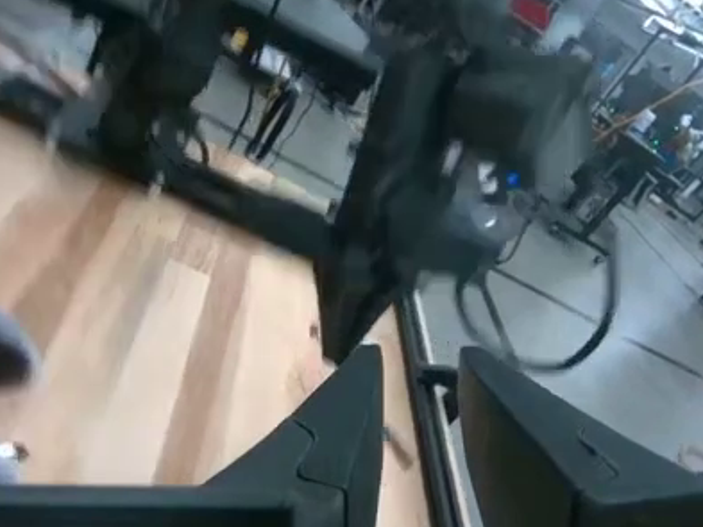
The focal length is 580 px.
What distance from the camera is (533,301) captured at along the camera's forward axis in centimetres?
333.1

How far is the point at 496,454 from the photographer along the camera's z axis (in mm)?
82

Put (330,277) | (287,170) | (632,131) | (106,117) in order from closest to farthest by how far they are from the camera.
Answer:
(330,277), (106,117), (287,170), (632,131)

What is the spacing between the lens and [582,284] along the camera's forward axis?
4.028 meters

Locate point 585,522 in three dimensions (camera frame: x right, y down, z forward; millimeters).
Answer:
(23, 25, 56)

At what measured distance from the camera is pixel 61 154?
0.587m

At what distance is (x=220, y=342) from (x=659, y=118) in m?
5.333

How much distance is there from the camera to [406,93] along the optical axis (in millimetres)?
331

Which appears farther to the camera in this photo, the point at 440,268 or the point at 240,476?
the point at 440,268

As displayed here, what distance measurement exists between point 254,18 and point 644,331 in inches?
148.04

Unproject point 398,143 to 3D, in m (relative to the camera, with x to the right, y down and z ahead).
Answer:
(0.027, -0.070, 0.339)

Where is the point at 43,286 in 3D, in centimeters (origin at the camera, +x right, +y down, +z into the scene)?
(-23.4, 1.8, 44.7)

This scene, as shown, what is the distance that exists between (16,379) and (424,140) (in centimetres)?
24.1

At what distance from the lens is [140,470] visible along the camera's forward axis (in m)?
0.375

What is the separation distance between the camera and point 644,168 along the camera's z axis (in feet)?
14.733

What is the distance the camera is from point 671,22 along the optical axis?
465.1 centimetres

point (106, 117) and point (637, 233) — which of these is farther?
point (637, 233)

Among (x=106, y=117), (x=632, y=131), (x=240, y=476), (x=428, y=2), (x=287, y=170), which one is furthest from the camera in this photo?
(x=632, y=131)

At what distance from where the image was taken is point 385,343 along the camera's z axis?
0.642m

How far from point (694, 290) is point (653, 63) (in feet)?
6.717

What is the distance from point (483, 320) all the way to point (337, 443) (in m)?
2.845

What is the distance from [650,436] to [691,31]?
3.542 metres

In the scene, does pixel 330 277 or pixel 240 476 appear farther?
pixel 330 277
